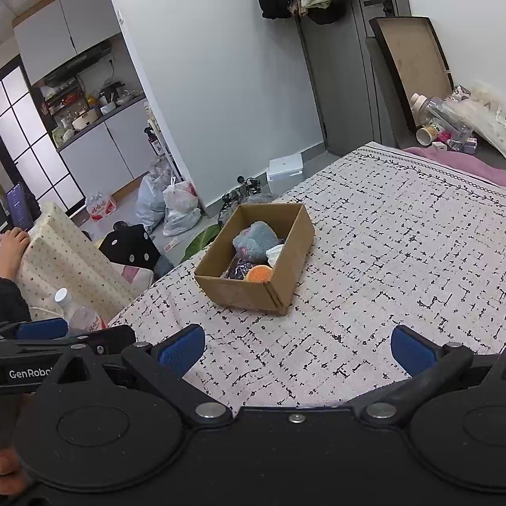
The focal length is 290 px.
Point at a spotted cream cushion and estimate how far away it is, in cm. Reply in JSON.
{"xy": [71, 265], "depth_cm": 60.9}
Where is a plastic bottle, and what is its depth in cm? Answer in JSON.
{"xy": [78, 311], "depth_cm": 40.1}
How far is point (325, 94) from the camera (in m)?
1.591
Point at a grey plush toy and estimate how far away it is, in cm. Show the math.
Pixel: (259, 239)
Opposite edges: (240, 259), (271, 228)
Apparent span = sqrt((271 - 240)^2 + (259 - 228)^2) = 44 px
Physical span: about 8.8 cm
Depth = focal length * physical span / apparent span = 290 * 8.8 / 44 = 58.0 cm
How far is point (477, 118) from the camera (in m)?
0.756
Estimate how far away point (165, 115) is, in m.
1.245
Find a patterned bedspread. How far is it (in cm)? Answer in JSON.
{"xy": [425, 253], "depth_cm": 50.9}
